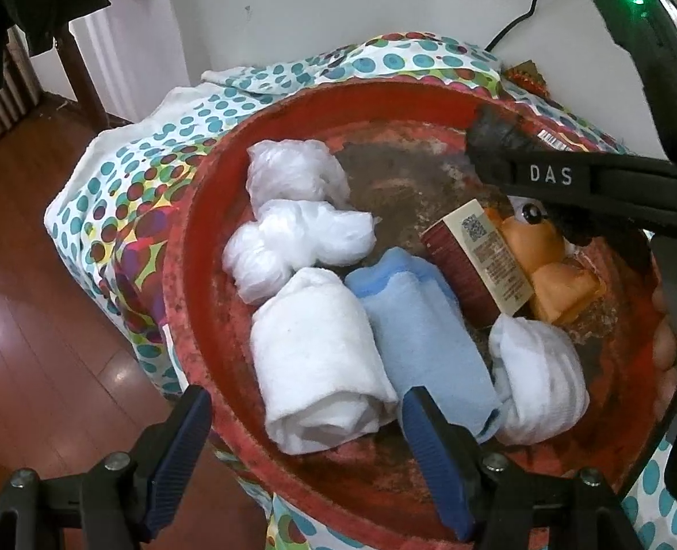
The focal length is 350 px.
The spot at 427,313 is at a depth of 14.5 cm.
Between the spot at 95,335 and the spot at 279,462, the one closer to the camera is the spot at 279,462.
Checking the spot at 298,75 against the spot at 355,537, the farther from the camera turns out to be the spot at 298,75.
Of the pair the spot at 259,358 and the spot at 463,81, the one farther out is the spot at 463,81.
The actual distance between the spot at 95,335 and the spot at 463,81 is close to 95.0 cm.
